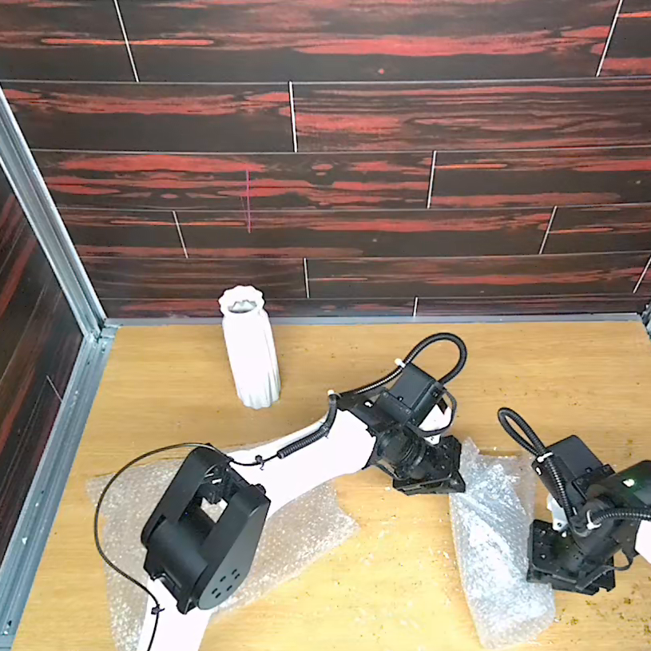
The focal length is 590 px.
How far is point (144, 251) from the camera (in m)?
1.113
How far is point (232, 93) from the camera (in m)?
0.878
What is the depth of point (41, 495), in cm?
102.1
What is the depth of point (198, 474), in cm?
53.3
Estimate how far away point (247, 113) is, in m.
0.897
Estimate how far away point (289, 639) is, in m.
0.840
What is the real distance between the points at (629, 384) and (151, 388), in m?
0.916
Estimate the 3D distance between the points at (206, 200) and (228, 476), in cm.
62.5
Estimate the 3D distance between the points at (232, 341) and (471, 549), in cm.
49.4
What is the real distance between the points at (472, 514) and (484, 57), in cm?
64.7
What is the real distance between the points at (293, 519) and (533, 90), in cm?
74.4
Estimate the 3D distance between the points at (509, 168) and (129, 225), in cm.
67.4
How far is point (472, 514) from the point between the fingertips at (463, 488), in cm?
5.4
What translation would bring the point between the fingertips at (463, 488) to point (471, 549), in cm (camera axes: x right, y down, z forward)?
-0.1, 7.4, -5.9
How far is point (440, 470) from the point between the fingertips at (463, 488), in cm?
10.5
